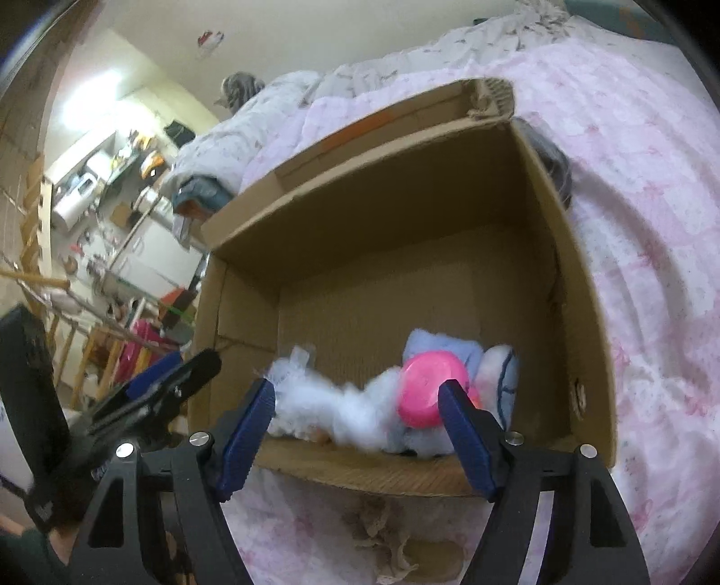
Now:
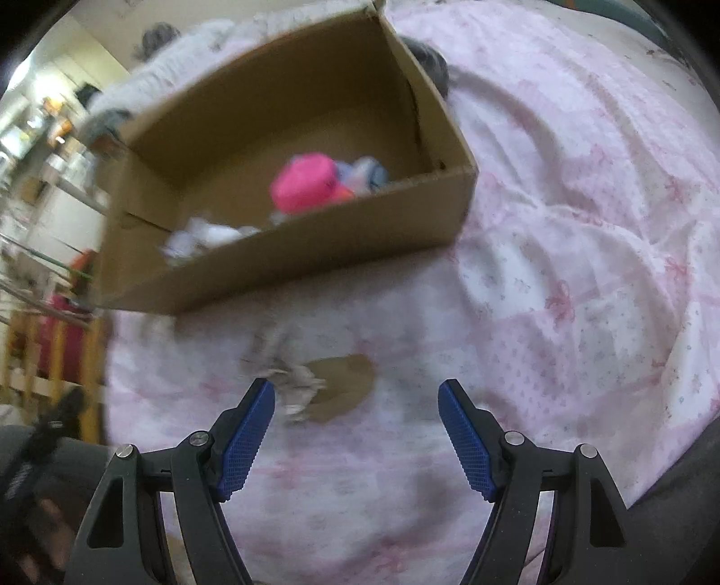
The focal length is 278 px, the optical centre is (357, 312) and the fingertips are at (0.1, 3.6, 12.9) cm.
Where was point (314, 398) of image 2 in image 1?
[407, 576]
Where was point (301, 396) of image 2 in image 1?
[396, 573]
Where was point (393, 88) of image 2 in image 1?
[521, 213]
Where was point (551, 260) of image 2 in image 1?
[648, 479]
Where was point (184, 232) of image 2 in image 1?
[287, 362]
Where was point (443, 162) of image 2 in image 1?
[580, 379]
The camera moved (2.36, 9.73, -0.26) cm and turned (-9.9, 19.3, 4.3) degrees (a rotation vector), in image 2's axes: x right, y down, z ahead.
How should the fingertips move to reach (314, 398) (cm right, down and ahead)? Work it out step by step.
Match in image 1: (407, 576)
Lens distortion: too large to triangulate
Depth ≈ 15.7 cm
Right of the camera ≈ -2.5 cm
Down from the camera ≈ 5.1 cm
Offset = (right, down, depth) − fingertips = (-2.5, 5.1, 15.7) − (0.1, 3.6, 12.9) = (-2.6, 1.5, 2.8) cm
If I closed now, would that point be between the fingertips? no
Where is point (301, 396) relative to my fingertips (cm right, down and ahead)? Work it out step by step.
Match in image 1: (396, 573)
Lens distortion: too large to triangulate
Depth ≈ 14.7 cm
Right of the camera ≈ -3.1 cm
Down from the camera ≈ 4.7 cm
Offset = (right, down, depth) − fingertips = (-3.1, 4.7, 14.7) − (0.1, 3.6, 12.9) = (-3.2, 1.1, 1.8) cm
If I closed now, would that point be between the fingertips? maybe
